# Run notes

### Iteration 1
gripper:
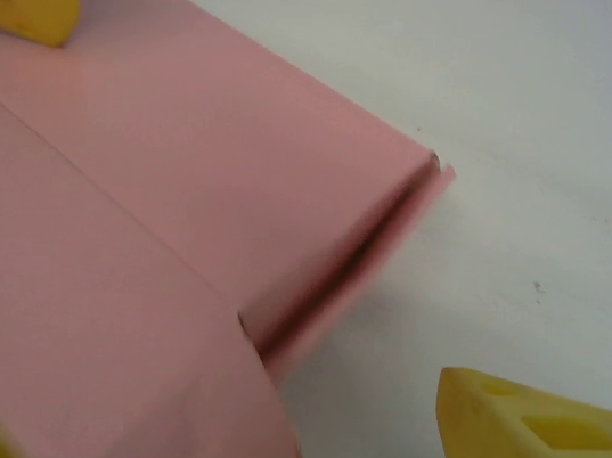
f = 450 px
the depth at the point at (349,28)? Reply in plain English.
26.5 centimetres, roughly.
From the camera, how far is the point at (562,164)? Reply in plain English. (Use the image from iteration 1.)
24.2 centimetres, roughly.

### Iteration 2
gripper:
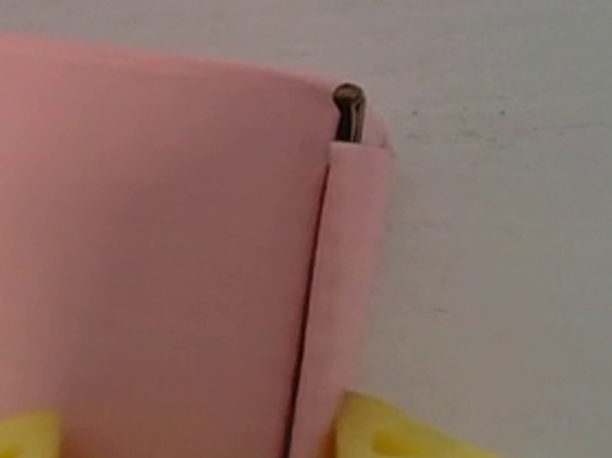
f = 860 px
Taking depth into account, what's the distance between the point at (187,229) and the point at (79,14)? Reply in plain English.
Approximately 4.2 centimetres.
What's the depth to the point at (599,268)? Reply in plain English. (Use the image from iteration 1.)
Roughly 20.9 centimetres from the viewpoint.
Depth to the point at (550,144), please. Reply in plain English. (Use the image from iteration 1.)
The depth is 24.9 centimetres.
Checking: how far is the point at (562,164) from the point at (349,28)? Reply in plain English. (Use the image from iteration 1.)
That's roughly 14.3 centimetres.
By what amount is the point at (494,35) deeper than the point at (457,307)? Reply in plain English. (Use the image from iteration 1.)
It's 11.5 centimetres deeper.
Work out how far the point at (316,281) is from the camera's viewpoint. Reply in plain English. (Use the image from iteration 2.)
Somewhere near 11.4 centimetres.
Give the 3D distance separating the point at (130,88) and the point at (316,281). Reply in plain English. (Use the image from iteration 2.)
Looks like 3.7 centimetres.
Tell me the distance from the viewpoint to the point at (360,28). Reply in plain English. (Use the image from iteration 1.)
I'd estimate 26.8 centimetres.
